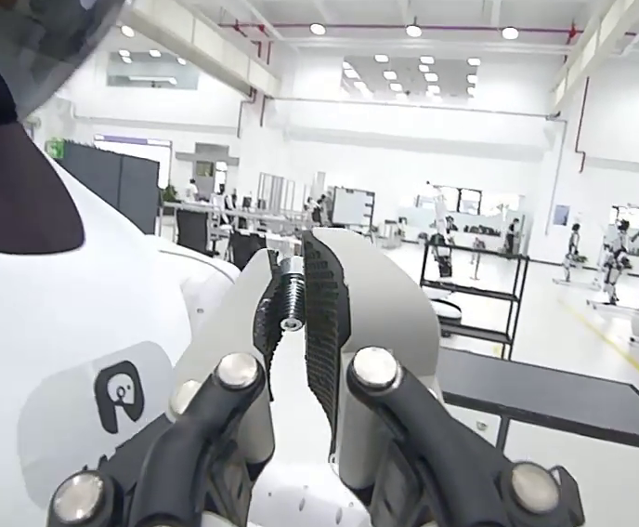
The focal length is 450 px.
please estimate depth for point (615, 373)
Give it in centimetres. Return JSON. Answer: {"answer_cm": 389.6}
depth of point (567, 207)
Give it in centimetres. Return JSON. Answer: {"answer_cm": 698.1}
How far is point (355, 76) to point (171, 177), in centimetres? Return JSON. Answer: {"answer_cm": 343.5}
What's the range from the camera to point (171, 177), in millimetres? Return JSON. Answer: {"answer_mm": 6935}
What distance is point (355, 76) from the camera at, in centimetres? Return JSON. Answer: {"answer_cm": 746.7}
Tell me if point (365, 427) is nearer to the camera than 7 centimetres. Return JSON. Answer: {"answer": false}
